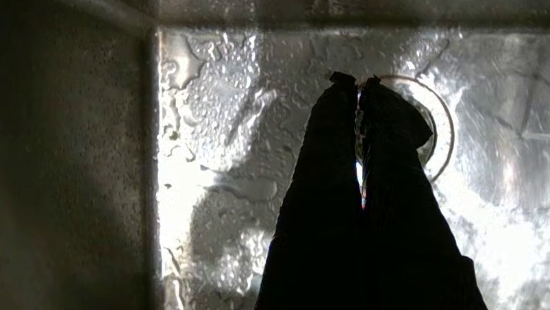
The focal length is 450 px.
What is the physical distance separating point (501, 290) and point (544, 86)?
0.21 meters

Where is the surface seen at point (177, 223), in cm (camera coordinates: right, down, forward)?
(-10.0, 7.0, 47.5)

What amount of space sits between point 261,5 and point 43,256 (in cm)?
24.7

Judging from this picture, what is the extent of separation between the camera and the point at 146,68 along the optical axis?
444 millimetres

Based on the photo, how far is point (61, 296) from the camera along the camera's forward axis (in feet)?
1.12

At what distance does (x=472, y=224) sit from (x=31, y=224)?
0.38 meters

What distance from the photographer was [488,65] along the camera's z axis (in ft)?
1.37

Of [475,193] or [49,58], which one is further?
[475,193]

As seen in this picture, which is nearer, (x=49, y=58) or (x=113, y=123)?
(x=49, y=58)

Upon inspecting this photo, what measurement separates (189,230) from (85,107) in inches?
6.94

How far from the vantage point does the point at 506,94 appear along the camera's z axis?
41.8 centimetres

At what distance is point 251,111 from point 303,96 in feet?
0.17

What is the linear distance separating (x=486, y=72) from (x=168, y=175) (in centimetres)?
33.4

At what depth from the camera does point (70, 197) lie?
34.7 cm

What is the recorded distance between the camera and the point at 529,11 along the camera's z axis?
36.5 centimetres

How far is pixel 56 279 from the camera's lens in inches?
13.22

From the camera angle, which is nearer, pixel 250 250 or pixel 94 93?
pixel 94 93

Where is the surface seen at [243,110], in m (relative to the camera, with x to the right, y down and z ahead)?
(-0.030, -0.045, 0.448)

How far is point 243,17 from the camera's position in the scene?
41.0cm

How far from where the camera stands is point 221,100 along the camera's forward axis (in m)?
0.45

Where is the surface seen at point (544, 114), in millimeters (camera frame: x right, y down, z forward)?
(265, -39, 415)
